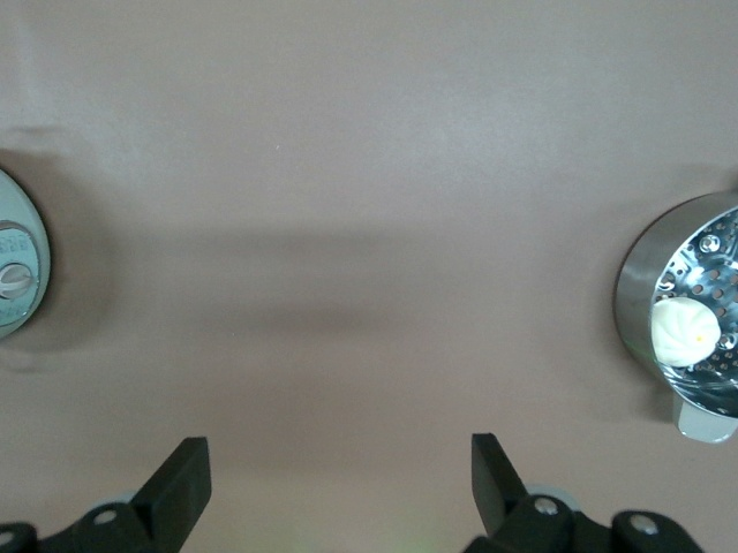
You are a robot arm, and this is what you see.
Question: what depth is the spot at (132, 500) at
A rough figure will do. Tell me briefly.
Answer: The spot at (132, 500) has a depth from the camera of 11 cm.

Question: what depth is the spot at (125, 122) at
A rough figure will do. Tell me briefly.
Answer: The spot at (125, 122) has a depth from the camera of 52 cm.

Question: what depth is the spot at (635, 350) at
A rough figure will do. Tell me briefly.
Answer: The spot at (635, 350) has a depth from the camera of 51 cm.

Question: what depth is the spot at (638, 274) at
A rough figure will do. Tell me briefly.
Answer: The spot at (638, 274) has a depth from the camera of 48 cm.

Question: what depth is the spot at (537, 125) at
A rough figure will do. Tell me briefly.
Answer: The spot at (537, 125) has a depth from the camera of 49 cm.

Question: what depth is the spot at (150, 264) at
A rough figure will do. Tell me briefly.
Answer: The spot at (150, 264) has a depth from the camera of 56 cm.

